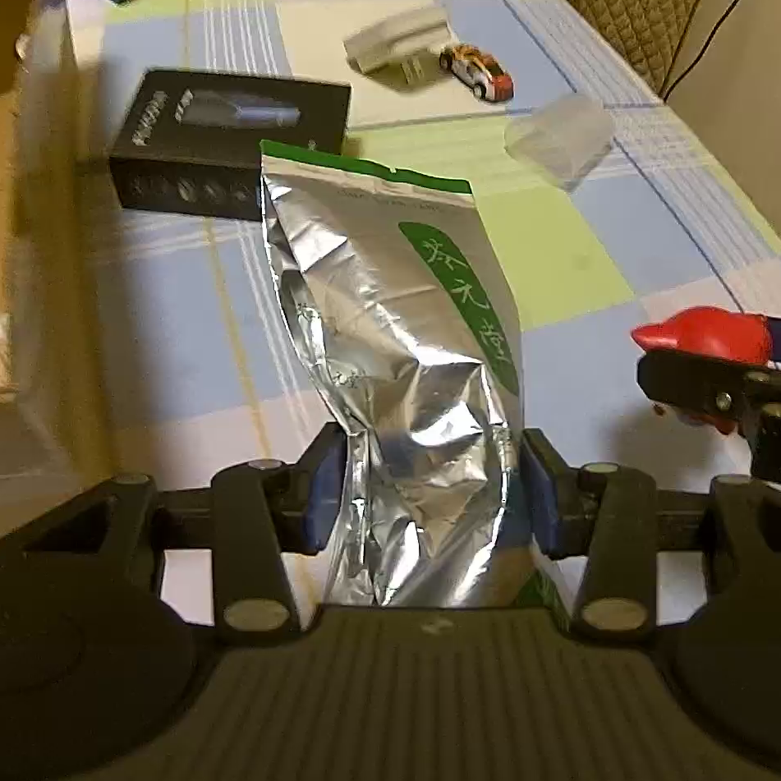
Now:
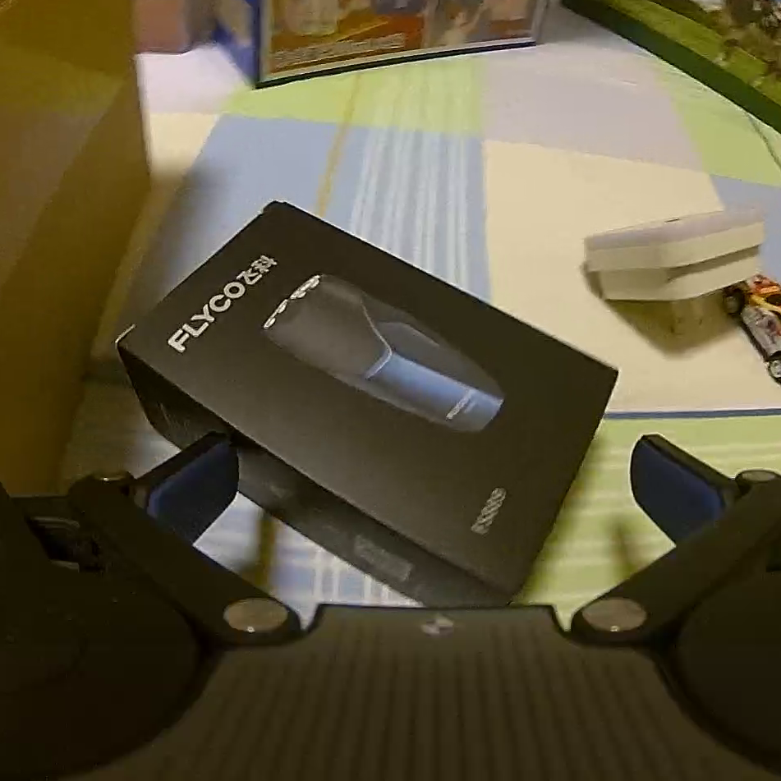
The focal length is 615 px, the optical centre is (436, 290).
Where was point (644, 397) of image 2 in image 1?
[388, 114]
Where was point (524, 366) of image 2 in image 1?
[312, 87]
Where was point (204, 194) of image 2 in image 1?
[109, 74]
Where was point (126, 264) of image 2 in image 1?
[80, 115]
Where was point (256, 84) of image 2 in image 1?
[121, 1]
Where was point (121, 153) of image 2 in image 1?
[69, 50]
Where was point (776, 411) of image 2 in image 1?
[480, 115]
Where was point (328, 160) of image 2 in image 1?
[182, 35]
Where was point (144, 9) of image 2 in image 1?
out of view
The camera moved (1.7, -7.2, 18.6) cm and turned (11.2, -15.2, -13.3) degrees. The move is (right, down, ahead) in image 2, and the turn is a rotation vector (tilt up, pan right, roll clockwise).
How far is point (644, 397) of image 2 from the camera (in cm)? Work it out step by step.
In image 1: (388, 114)
Lens distortion: too large to triangulate
Depth ≈ 22.9 cm
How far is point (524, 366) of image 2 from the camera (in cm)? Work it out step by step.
In image 1: (312, 87)
Lens distortion: too large to triangulate
Depth ≈ 16.5 cm
